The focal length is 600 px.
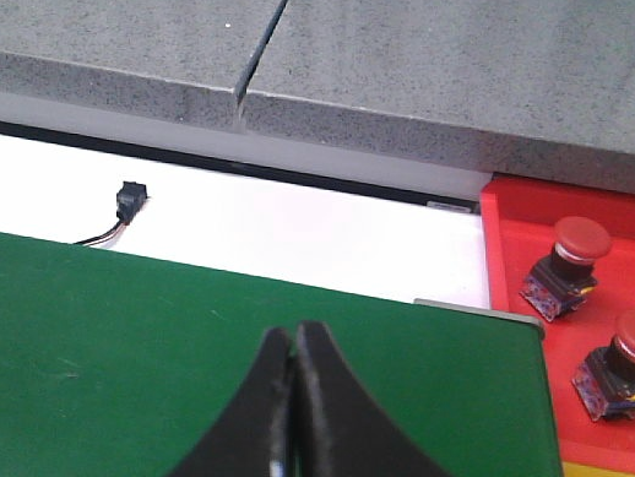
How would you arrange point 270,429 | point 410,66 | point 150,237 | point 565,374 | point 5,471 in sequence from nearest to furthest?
point 270,429, point 5,471, point 565,374, point 150,237, point 410,66

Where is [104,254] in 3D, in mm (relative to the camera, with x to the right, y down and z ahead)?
(-134, 10, 375)

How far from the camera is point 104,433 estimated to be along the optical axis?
11.74 inches

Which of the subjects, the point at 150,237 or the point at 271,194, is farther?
the point at 271,194

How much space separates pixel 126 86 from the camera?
48.7 centimetres

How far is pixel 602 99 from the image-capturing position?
1.721ft

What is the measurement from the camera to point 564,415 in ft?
1.343

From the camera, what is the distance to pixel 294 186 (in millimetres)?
549

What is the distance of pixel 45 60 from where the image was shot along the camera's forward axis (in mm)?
481

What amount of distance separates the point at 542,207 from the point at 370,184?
14.7 cm

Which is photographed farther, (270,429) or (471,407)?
(471,407)

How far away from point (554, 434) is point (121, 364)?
0.231 m

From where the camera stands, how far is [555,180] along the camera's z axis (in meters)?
0.499

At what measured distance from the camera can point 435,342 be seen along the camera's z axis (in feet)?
1.174

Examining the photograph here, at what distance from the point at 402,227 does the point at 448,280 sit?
65mm

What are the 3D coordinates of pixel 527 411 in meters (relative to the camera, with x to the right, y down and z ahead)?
(0.111, 0.091, 0.334)

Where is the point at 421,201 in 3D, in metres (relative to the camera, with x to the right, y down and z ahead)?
(0.094, -0.034, 0.552)

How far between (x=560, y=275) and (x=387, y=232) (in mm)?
140

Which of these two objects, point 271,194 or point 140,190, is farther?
point 271,194

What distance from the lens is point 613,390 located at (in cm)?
38.7

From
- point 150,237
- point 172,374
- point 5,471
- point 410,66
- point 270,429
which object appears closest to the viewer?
point 270,429

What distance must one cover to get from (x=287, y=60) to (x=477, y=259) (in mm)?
233

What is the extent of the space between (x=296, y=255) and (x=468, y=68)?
0.232 metres
